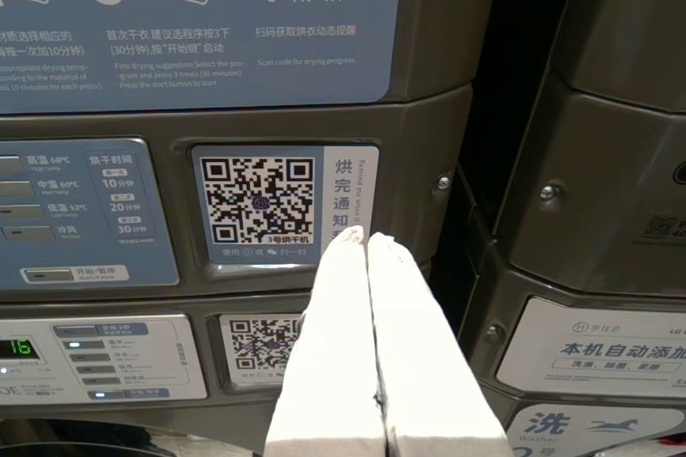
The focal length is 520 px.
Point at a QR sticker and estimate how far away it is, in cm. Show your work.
Pixel: (259, 187)
Edge pixels: (206, 200), (314, 200)
Size in pixels = 314 − 206 = 108 px
Physical size ≈ 6.2 cm
Distance from the camera = focal length × physical size ÷ size in pixels = 520 × 6.2 ÷ 108 = 29.9 cm
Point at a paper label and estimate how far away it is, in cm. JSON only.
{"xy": [558, 432], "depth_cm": 48.6}
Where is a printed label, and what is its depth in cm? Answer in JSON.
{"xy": [582, 351], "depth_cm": 39.9}
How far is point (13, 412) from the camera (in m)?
0.432
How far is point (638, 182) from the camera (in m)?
0.289
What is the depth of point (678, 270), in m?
0.333
